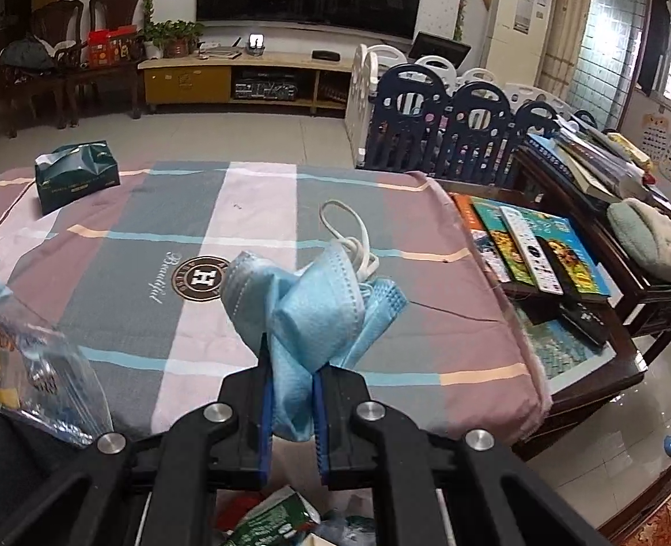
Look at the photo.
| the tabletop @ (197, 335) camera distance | 13.8 in |
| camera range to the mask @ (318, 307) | 3.9 in |
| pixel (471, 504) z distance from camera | 2.3 in |
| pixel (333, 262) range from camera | 4.3 in |
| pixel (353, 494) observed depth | 11.9 in |
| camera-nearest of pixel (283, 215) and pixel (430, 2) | Pixel (283, 215) |
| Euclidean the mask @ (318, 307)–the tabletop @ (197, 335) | 11.6 in |
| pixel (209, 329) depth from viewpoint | 14.2 in |
